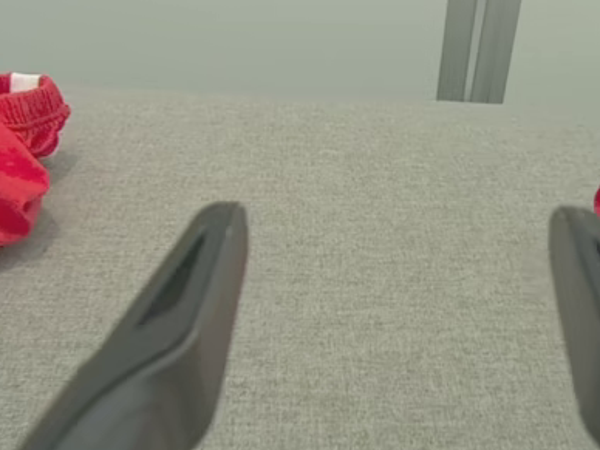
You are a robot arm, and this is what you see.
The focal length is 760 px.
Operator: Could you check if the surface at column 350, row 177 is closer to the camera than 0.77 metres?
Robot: yes
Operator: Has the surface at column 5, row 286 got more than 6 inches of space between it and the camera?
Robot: yes
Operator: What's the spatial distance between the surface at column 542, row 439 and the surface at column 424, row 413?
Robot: 41 millimetres
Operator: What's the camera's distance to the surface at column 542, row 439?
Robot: 257 millimetres
